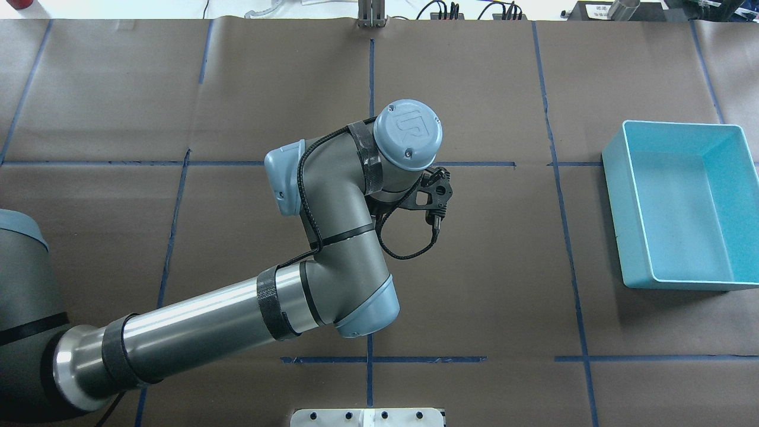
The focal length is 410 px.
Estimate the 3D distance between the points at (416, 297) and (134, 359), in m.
0.490
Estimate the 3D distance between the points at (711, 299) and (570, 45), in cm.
64.2
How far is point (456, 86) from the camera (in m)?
0.975
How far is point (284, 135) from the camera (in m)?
0.922
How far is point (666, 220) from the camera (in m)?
0.851
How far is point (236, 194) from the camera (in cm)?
86.9
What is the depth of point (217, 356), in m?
0.442
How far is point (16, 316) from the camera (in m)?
0.428
